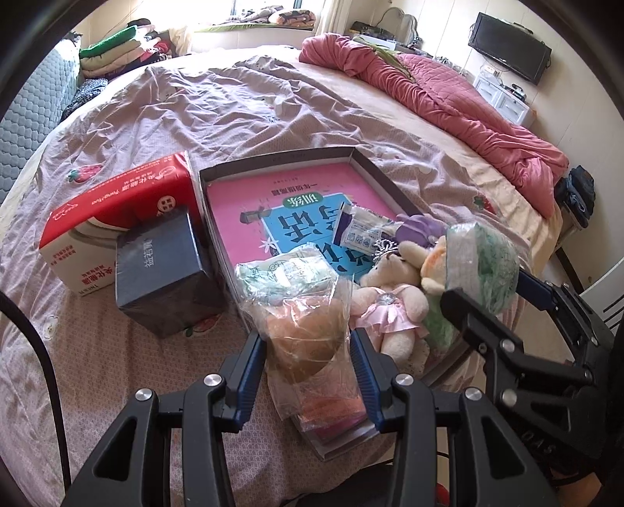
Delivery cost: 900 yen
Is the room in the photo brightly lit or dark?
Brightly lit

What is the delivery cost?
900 yen

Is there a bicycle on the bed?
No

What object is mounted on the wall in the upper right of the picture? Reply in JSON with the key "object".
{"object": "television"}

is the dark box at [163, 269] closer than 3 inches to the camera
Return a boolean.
False

